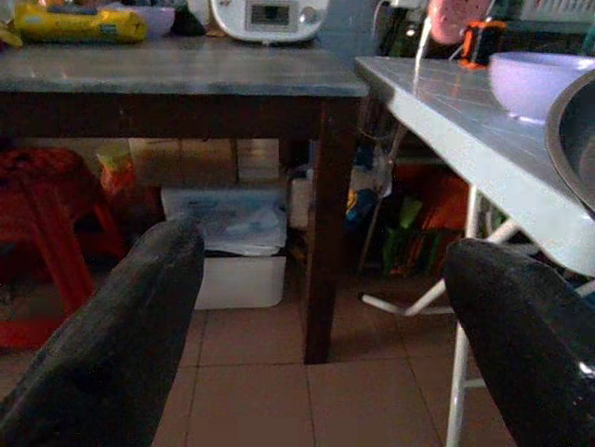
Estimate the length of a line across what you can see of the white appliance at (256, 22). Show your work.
Real span ≈ 23.8 cm
Edge pixels: (218, 22), (322, 22)
Span in pixels = 322 − 218 = 104 px
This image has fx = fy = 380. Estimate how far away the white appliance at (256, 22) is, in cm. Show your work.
Distance from the camera = focal length × real span / span in pixels = 380 × 23.8 / 104 = 87.0 cm
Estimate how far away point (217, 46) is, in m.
0.867
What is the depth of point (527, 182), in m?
0.310
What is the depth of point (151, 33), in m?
0.927
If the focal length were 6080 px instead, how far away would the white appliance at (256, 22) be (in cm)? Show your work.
Distance from the camera = focal length × real span / span in pixels = 6080 × 23.8 / 104 = 1391.4 cm
